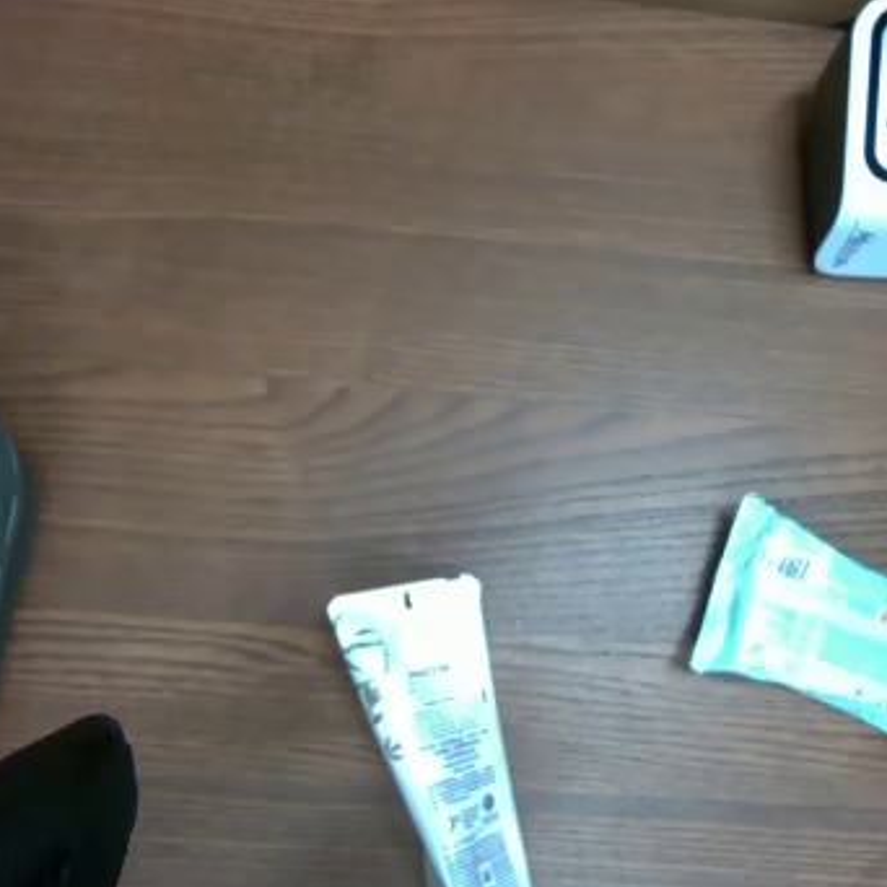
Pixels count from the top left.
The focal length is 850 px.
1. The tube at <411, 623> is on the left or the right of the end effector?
left
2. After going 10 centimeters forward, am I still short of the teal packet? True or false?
true
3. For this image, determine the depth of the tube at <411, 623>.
38.7 centimeters
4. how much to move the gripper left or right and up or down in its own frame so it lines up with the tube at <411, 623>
left: 6.9 centimeters; down: 16.3 centimeters
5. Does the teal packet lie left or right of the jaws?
right
